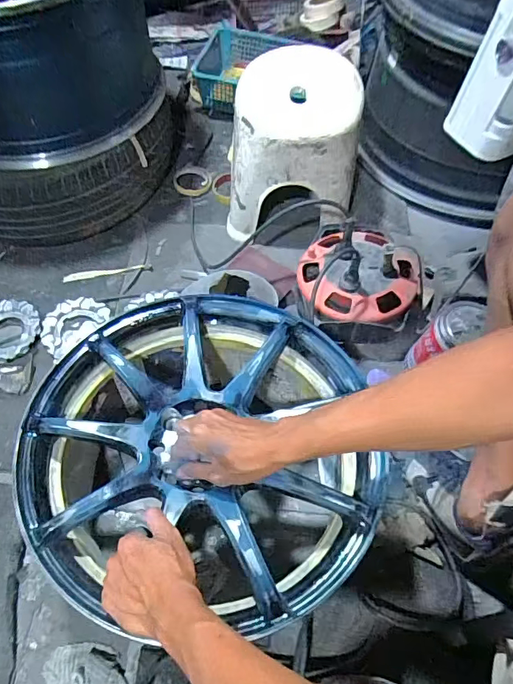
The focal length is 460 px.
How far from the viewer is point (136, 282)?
3.000 ft

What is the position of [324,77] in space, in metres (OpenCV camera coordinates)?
(0.112, -0.460, 0.898)

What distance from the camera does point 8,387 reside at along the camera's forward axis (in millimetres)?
771

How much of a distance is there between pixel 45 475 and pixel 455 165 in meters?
0.92

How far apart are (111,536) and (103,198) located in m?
0.64

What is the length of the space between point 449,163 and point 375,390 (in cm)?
72.0

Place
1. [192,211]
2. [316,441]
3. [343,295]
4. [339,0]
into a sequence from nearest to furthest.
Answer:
[316,441] < [343,295] < [192,211] < [339,0]

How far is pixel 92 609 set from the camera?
42.3cm

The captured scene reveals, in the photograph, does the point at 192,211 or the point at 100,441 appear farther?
the point at 192,211

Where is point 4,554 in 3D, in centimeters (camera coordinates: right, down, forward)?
(-37.1, 31.3, 60.5)

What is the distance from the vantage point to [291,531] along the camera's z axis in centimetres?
66.6

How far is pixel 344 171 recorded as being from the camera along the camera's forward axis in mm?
858

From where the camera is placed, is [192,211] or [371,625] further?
[192,211]

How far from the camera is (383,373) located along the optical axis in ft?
2.69

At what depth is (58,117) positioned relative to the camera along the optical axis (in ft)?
2.64

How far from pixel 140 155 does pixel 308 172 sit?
32.1 centimetres

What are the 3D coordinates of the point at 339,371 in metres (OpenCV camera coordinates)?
(0.103, 0.043, 0.602)

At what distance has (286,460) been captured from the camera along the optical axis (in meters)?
0.45

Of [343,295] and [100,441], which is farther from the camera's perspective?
[343,295]

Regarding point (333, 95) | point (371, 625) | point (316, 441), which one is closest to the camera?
point (316, 441)

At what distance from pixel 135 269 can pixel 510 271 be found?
2.174 ft

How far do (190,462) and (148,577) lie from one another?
0.14m

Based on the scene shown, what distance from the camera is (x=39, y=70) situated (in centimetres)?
74.2
